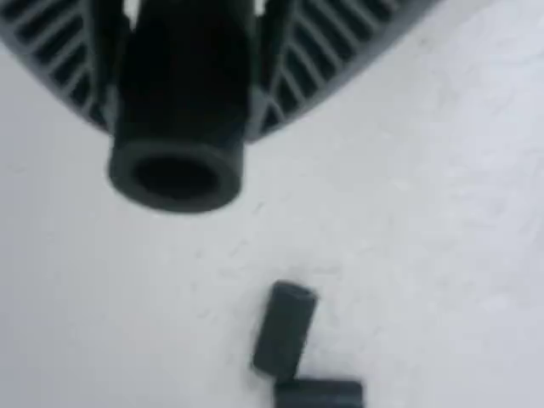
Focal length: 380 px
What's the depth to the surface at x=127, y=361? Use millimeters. about 279 millimeters
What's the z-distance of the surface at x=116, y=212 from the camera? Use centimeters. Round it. about 30 centimeters
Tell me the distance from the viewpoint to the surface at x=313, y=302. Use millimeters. about 254 millimeters
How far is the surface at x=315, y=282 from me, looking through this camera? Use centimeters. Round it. about 28 centimeters
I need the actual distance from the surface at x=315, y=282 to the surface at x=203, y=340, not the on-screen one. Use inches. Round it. about 4 inches
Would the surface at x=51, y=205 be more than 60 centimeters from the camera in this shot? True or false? false
